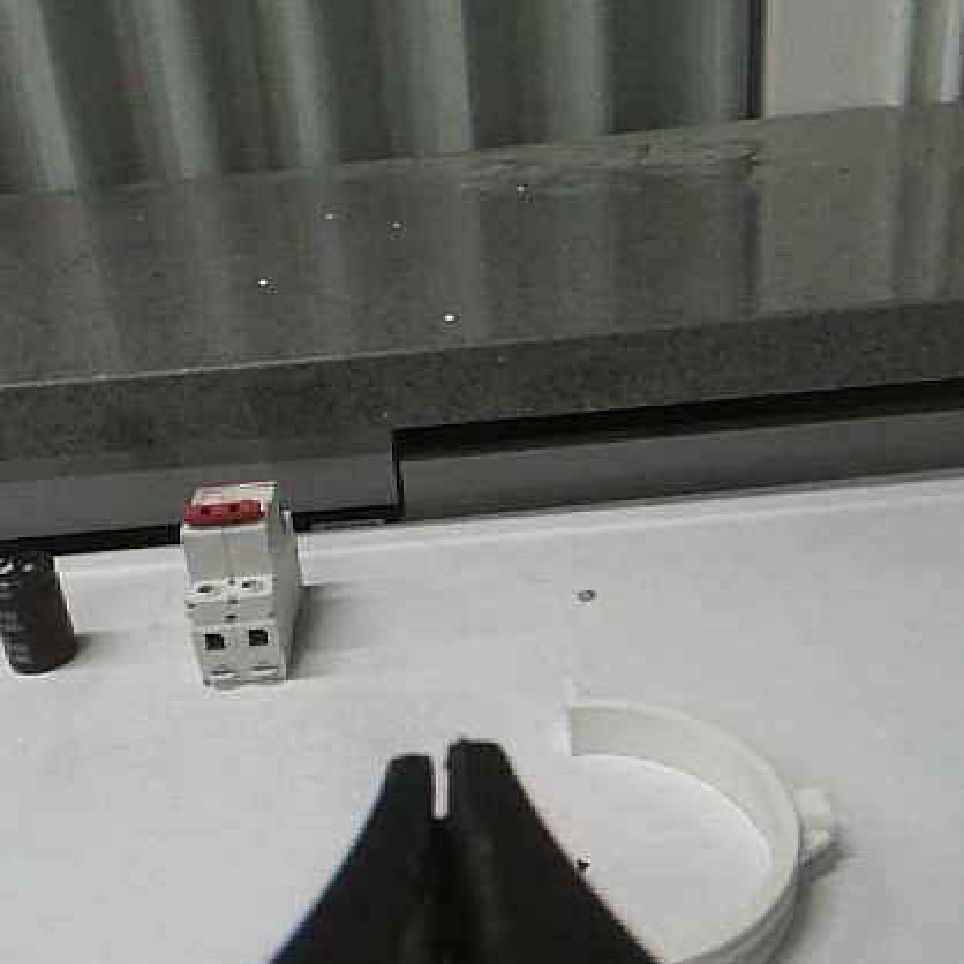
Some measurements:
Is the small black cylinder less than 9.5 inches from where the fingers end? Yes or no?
no

